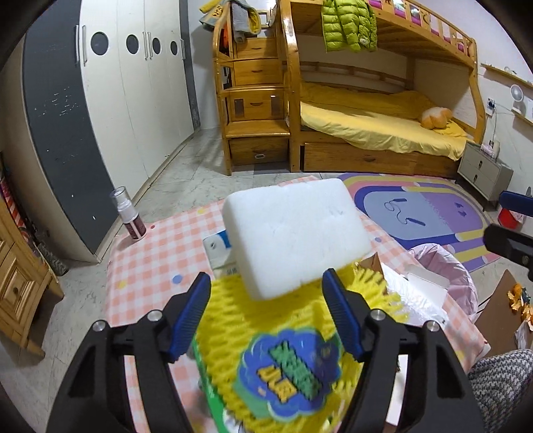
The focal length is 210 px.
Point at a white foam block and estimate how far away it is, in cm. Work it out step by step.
Pixel: (293, 236)
Endpoints: (273, 186), (315, 279)
Size in pixels = √((315 − 273)² + (279 − 186)²) = 102 px
Real size ≈ 6.5 cm
Depth = focal length × real size ÷ size in pixels = 210 × 6.5 ÷ 102 = 13.4 cm
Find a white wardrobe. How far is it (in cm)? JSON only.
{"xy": [133, 100], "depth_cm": 97.0}
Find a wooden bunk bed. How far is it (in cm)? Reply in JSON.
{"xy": [383, 133], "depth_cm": 107.9}
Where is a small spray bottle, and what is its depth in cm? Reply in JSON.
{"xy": [128, 213], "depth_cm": 28.2}
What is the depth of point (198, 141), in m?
1.997
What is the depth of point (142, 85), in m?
1.016
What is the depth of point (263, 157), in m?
1.379
